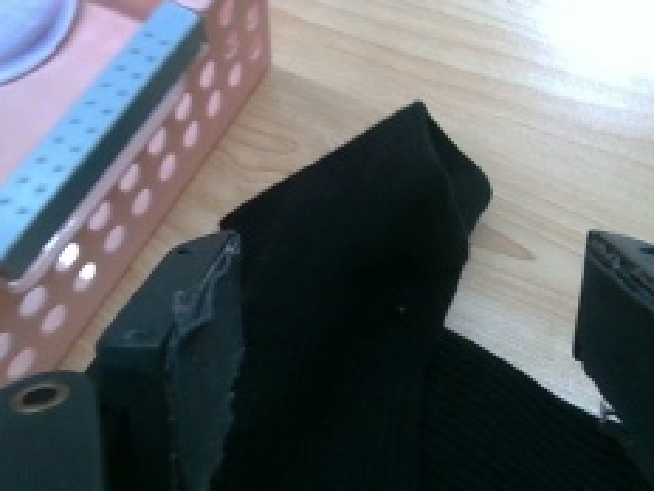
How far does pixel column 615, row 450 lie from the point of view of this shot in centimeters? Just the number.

18.4

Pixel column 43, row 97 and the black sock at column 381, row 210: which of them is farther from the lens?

pixel column 43, row 97

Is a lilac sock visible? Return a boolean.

false

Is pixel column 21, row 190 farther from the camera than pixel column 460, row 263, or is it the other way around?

pixel column 460, row 263

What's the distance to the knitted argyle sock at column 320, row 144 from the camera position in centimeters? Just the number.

no knitted argyle sock visible

